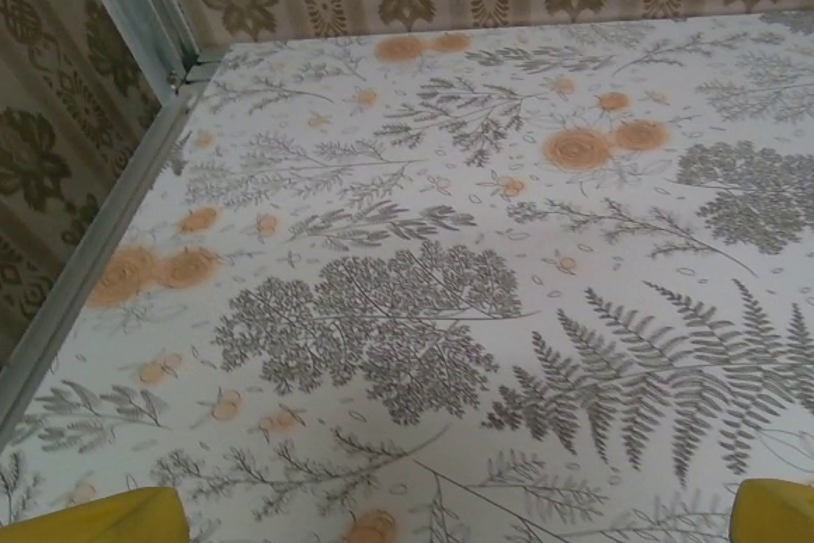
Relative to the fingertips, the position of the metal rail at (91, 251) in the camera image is higher.
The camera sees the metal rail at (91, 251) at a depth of 359 millimeters.
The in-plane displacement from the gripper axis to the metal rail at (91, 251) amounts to 238 millimeters to the left and 51 millimeters down.
